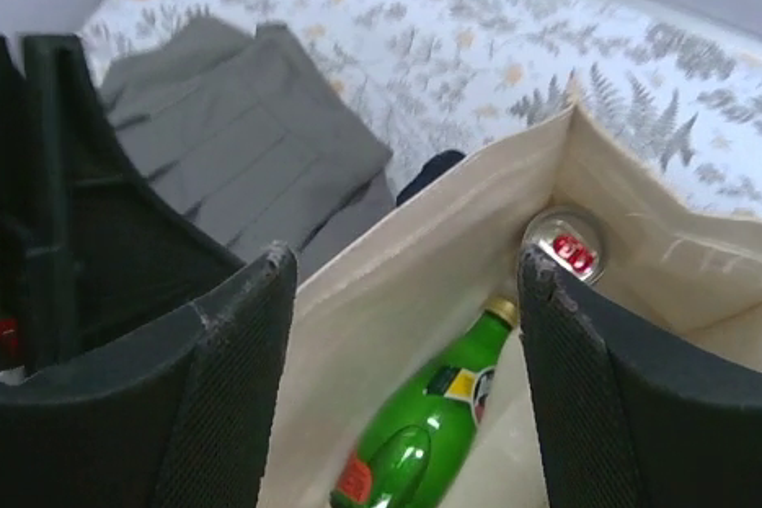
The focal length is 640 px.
Operator: Would turning the camera to the right make the bag at (655, 242) drift toward the edge of the frame?
Robot: no
Operator: Placing a thin print of this photo face down on a lightbox and looking down through the paper, which side would the bag at (655, 242) appear on: right or left?
Robot: left
